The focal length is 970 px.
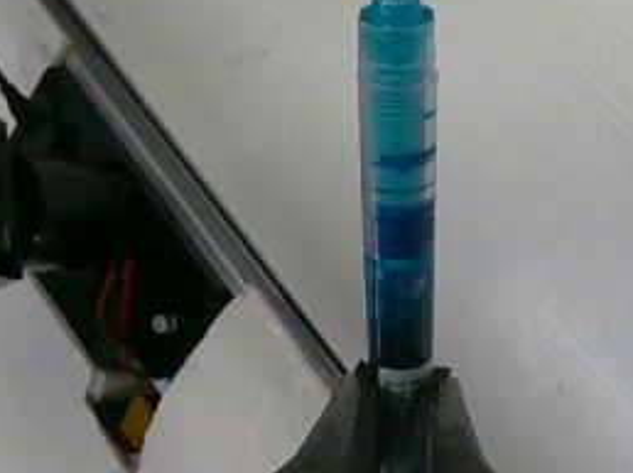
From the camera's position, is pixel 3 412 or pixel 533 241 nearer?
pixel 533 241

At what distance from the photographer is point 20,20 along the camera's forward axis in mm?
627

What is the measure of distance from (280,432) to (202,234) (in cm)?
11.1

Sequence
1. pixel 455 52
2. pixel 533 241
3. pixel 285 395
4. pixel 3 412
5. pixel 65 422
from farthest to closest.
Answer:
1. pixel 3 412
2. pixel 65 422
3. pixel 285 395
4. pixel 455 52
5. pixel 533 241

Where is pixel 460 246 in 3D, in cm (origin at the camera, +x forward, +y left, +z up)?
(41.7, -6.3, -0.4)

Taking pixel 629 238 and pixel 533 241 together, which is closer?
pixel 629 238

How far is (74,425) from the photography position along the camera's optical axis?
591 mm

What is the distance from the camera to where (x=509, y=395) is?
1.305 ft

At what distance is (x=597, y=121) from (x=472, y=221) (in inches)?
2.77

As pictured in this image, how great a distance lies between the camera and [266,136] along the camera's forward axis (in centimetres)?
49.6

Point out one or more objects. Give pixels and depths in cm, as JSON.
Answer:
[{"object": "blue pen", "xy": [398, 158], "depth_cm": 11.8}]

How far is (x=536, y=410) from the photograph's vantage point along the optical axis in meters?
0.39

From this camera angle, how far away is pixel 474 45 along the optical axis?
0.42 meters

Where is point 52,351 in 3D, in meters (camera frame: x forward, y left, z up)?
(0.606, 0.158, -0.070)

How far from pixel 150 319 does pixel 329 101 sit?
0.521 feet

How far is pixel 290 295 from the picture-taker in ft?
1.58

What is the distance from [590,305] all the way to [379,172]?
10.88 inches

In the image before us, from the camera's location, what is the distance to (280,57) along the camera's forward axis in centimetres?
49.1
